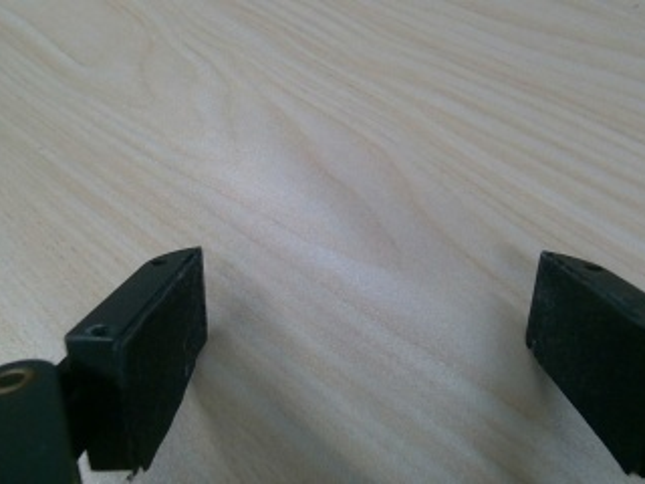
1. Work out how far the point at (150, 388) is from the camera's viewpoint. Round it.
7 cm
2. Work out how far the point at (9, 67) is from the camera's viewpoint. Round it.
15 cm
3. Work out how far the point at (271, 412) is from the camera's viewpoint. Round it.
10 cm
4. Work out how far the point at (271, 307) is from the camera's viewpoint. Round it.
11 cm
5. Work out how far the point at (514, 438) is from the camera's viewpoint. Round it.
9 cm
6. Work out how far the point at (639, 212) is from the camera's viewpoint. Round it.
12 cm
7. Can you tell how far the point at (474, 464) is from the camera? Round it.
9 cm
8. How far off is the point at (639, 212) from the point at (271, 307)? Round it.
11 cm
